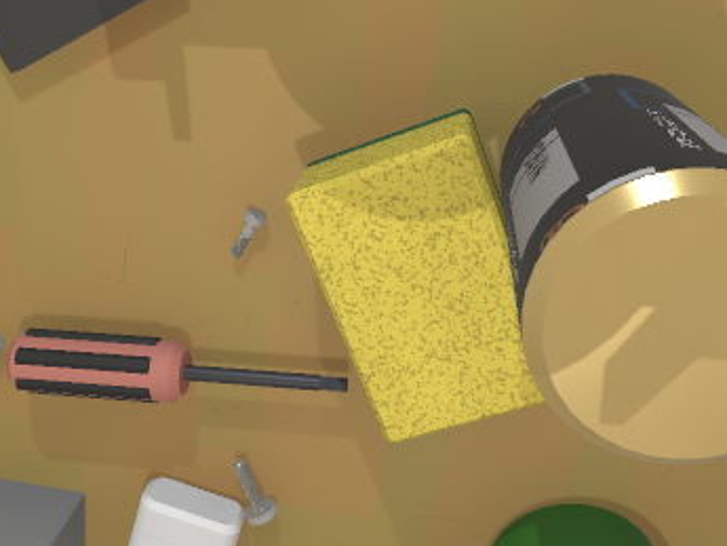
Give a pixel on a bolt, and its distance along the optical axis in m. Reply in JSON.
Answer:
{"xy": [251, 222], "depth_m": 0.298}

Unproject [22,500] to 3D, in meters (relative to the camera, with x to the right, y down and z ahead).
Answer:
(-0.137, 0.091, 0.350)

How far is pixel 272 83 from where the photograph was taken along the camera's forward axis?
287mm

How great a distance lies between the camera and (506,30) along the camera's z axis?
0.272 metres

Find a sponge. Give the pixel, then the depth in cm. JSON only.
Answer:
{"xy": [418, 275], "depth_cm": 26.3}

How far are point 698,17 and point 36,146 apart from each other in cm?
22.5

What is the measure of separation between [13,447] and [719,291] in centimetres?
28.9

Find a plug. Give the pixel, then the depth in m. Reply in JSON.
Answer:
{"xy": [184, 536], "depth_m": 0.336}

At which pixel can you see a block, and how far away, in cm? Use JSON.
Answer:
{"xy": [1, 544], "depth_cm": 32.6}

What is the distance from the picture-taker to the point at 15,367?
313 mm

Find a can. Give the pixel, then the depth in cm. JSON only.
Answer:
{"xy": [666, 277], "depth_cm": 17.0}

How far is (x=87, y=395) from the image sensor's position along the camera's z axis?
318 millimetres

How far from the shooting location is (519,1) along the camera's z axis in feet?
0.880

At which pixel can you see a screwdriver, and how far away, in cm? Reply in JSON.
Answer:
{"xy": [129, 367], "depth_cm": 30.8}

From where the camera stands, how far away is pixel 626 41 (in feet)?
0.884

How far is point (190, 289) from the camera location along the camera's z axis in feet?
1.046

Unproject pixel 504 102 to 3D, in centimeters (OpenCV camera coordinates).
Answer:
(4.6, -5.6, 28.1)

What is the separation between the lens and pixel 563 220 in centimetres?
17.4
